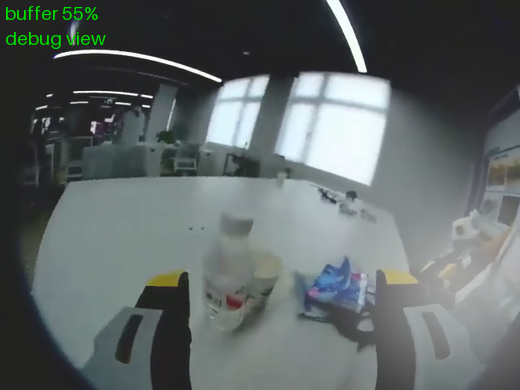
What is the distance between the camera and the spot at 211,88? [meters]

approximately 4.12 metres

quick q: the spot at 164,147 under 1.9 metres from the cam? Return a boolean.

false

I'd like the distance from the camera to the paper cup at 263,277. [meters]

approximately 0.22 metres

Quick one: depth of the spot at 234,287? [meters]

approximately 0.16 metres

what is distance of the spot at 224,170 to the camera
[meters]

approximately 3.30 metres

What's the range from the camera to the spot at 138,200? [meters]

approximately 0.47 metres

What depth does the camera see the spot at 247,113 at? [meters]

approximately 3.42 metres

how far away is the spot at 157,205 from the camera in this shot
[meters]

approximately 0.48 metres

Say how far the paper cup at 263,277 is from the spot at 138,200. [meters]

approximately 0.55 metres

